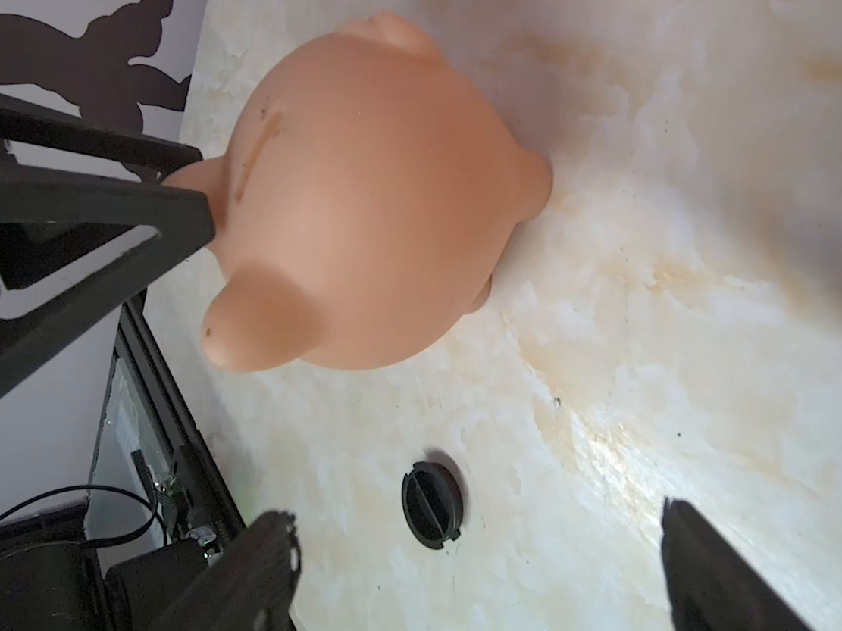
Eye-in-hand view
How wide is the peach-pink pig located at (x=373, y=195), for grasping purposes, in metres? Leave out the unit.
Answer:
0.110
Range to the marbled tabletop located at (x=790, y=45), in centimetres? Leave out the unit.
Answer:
15.2
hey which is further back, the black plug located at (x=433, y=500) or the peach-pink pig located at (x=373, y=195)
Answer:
black plug
